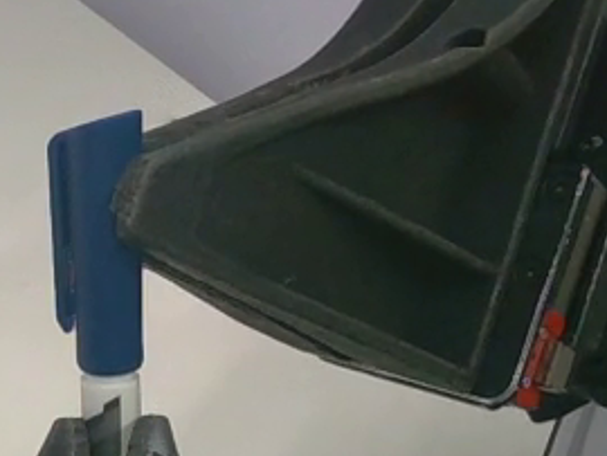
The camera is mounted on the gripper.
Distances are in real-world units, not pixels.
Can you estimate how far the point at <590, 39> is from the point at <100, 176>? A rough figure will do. About 11 cm
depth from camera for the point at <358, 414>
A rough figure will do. About 53 cm
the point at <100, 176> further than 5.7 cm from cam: Yes
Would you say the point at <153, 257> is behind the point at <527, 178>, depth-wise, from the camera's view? No
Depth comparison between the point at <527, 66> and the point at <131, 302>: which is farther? The point at <527, 66>
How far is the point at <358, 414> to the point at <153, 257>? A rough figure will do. About 41 cm
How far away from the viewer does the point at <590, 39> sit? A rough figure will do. About 19 cm
